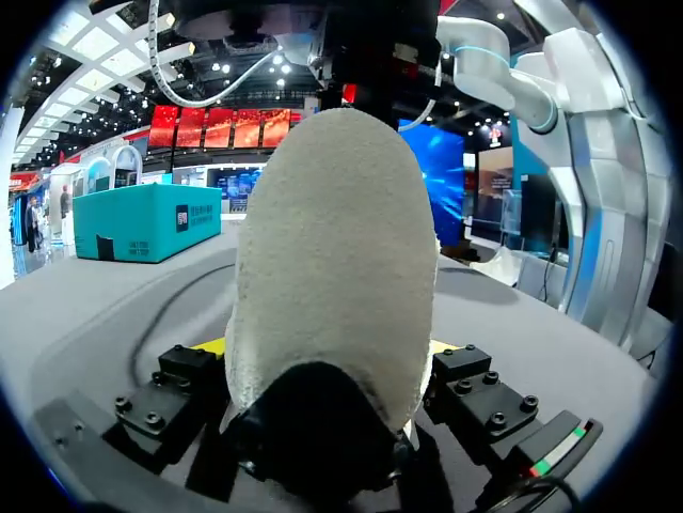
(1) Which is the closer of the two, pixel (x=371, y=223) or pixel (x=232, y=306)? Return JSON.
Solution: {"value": "pixel (x=371, y=223)"}
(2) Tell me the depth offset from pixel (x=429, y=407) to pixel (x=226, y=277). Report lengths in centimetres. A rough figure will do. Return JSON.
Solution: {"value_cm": 21}
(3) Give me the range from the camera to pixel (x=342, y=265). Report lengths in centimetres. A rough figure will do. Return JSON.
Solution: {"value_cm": 7}
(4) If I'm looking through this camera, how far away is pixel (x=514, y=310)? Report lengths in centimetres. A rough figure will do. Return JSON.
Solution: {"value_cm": 21}
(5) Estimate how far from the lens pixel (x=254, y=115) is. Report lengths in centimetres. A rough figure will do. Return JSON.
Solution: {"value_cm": 501}
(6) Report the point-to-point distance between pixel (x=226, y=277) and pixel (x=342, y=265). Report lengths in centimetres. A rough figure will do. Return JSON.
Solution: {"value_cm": 27}
